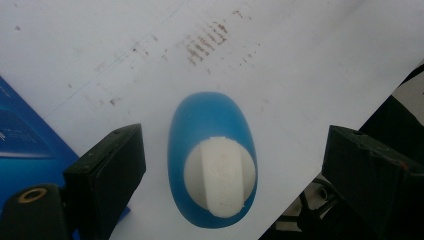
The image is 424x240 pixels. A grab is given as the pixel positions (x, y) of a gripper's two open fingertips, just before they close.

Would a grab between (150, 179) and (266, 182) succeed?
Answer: Yes

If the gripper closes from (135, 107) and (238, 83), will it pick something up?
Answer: No

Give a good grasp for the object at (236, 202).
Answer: [[151, 170], [265, 156]]

